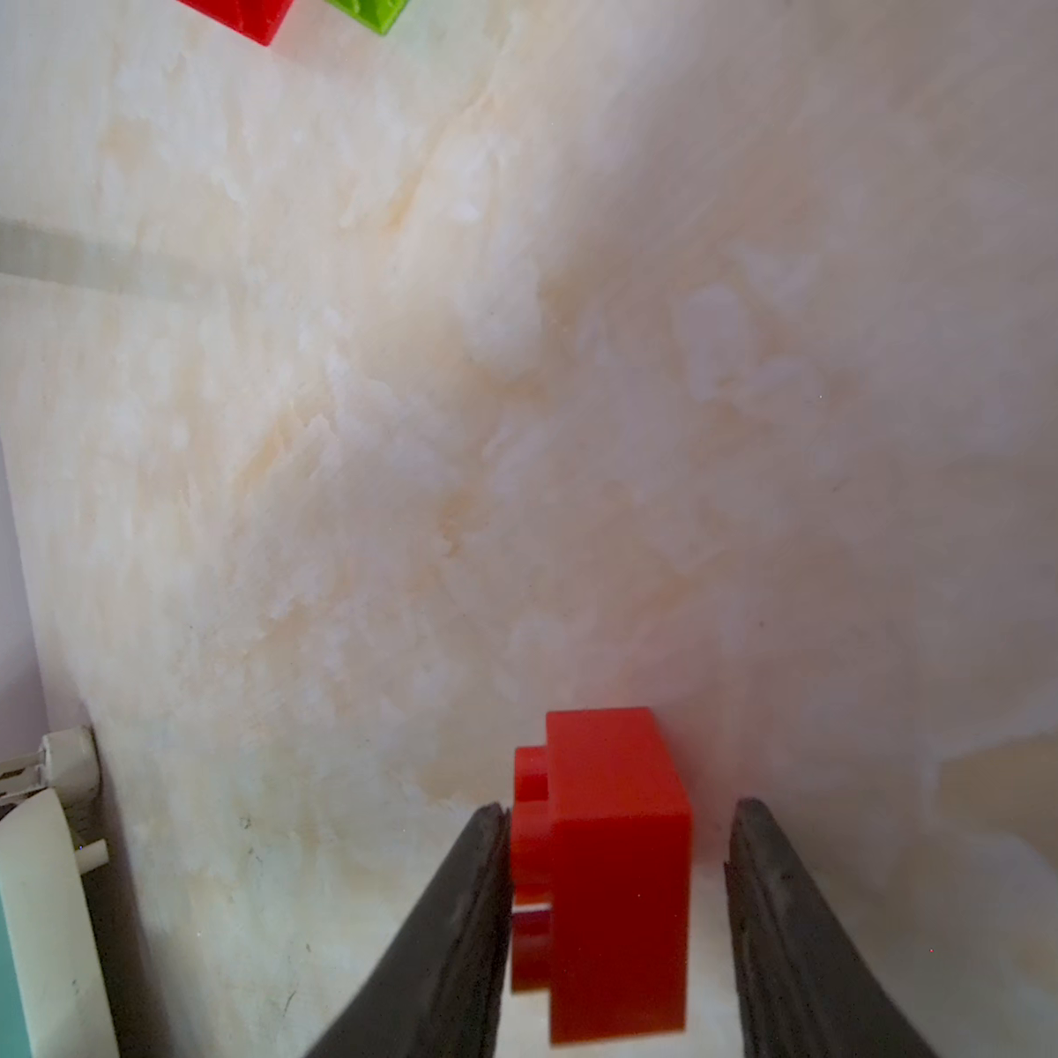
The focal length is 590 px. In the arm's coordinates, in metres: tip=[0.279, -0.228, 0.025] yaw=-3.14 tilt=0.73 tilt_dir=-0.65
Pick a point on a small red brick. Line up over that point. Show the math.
Small red brick: at (611, 870)
Where the gripper would land: (611, 841)
Gap right in the picture ~ 0.008 m
Gap up in the picture ~ 0.005 m (as if seen from straight overhead; perspective puts the point's pixel below the landing spot)
Picture right, in the arm's axes = (cos(yaw), sin(yaw)) = (cos(-3.14), sin(-3.14)) = (-1.000, -0.002)
Picture up, in the arm's axes = (-sin(yaw), cos(yaw)) = (0.002, -1.000)
Move = gap right * picture right + gap up * picture up = 0.008 * (-1.000, -0.002) + 0.005 * (0.002, -1.000) = (-0.008, -0.005) m
New position = tip + move = (0.279, -0.228) + (-0.008, -0.005) = (0.271, -0.233) m
Length of the move = sqrt((-0.008)**2 + (-0.005)**2) = 0.009 m
Lined up already (within 0.02 m)? 0.009 < 0.02, so yes
